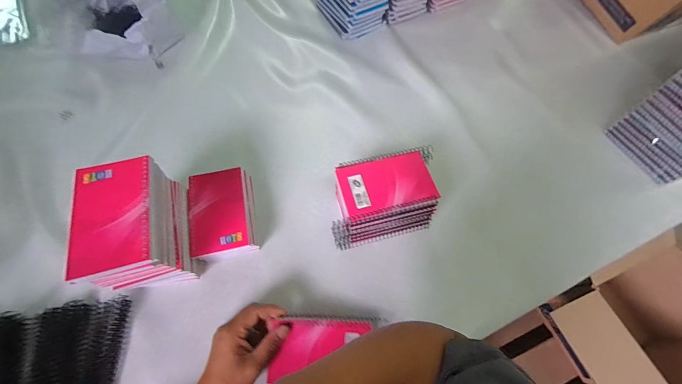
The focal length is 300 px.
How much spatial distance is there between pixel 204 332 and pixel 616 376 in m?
0.970

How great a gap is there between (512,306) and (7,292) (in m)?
0.750

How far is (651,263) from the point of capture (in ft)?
2.913

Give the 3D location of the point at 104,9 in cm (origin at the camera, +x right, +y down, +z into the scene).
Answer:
(-50.5, -38.9, 63.8)

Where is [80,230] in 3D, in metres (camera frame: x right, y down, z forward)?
(-0.279, 0.041, 0.319)

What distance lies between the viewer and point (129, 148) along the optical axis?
1.704ft

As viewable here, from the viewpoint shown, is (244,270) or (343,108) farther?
(343,108)

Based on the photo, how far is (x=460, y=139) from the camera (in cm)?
53.0

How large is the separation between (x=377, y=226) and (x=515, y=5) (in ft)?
2.419

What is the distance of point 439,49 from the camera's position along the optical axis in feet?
2.073

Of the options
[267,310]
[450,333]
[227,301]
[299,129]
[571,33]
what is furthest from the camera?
[571,33]

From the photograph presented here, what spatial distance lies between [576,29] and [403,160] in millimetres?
623

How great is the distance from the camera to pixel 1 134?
0.553 m

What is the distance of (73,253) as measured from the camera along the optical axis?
0.308 m

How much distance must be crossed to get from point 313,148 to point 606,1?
73.7 centimetres

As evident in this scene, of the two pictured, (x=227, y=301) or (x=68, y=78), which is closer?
(x=227, y=301)

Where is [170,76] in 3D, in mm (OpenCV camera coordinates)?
(-345, -234, 605)

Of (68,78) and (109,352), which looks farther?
(68,78)

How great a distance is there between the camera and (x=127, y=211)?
0.326m

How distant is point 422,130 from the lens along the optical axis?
548 mm

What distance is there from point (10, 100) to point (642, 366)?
1489 mm

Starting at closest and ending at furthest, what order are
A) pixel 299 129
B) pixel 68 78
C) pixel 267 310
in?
pixel 267 310 → pixel 299 129 → pixel 68 78

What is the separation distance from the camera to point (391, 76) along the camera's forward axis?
2.009 ft
